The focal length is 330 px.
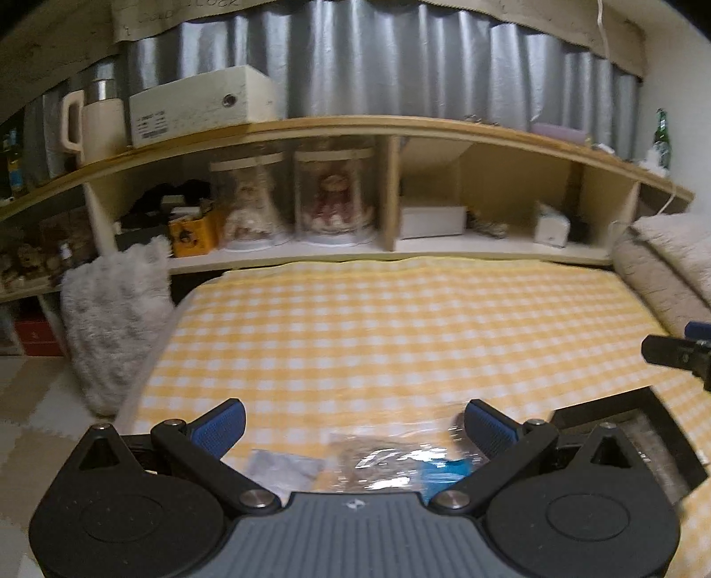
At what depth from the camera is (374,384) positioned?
428 mm

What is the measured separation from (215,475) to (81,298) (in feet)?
2.490

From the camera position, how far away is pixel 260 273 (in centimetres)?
64.9

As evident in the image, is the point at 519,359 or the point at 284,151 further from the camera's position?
the point at 284,151

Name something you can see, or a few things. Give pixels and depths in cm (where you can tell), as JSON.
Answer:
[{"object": "yellow checked cloth", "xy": [399, 328], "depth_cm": 52.1}, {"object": "fluffy white cushion", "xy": [116, 325], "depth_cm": 55.7}, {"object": "black box", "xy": [640, 427]}]

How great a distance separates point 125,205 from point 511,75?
3.786 feet

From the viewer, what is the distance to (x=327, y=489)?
1.011ft

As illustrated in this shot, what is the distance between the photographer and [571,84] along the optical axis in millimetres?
705

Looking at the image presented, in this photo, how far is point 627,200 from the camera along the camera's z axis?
0.634 metres

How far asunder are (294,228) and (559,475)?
0.774 m

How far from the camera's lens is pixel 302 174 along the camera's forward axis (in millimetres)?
690

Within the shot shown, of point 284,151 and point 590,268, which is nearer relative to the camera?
point 284,151

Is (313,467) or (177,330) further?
(177,330)

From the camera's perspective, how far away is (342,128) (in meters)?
0.535

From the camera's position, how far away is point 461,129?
542mm

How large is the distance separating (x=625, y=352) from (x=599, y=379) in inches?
4.87

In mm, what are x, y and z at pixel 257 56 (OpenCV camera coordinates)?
(-273, -752, 670)

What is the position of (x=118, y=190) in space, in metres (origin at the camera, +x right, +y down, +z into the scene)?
(-0.594, -0.337, 0.623)
